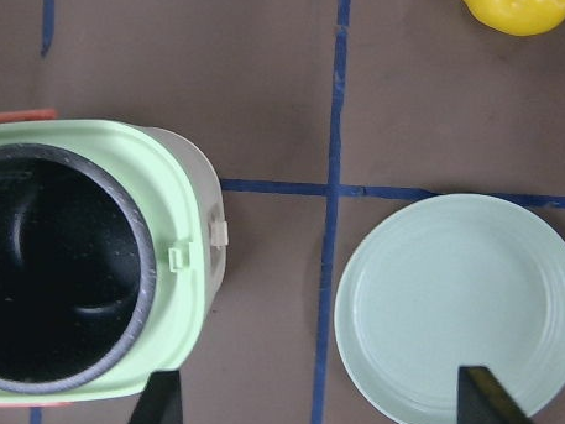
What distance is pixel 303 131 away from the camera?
1.559 feet

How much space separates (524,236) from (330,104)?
0.622 feet

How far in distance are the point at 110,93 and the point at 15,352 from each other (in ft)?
0.73

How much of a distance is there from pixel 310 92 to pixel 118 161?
8.47 inches

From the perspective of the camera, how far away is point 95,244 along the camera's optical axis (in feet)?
1.43

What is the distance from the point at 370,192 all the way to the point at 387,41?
0.12 m

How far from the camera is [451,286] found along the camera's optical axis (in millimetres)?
480

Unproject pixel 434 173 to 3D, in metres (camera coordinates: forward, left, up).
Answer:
(0.477, -0.126, 0.032)

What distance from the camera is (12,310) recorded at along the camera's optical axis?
389mm

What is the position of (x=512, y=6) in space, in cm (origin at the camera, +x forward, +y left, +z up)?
(41.7, -16.9, 15.1)

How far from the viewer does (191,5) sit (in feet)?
1.52

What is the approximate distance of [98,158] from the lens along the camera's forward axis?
300mm

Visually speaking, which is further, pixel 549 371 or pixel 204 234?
pixel 549 371

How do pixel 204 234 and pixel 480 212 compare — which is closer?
pixel 204 234

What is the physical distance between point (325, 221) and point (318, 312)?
7.8 cm

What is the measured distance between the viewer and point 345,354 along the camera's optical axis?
0.48 m

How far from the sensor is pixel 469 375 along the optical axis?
0.481 ft

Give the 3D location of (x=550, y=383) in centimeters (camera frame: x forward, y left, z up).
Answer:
(48.2, -22.0, -14.1)

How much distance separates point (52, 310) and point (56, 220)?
6.6cm

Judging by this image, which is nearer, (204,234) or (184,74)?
(204,234)

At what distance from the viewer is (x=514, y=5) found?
41.6 centimetres
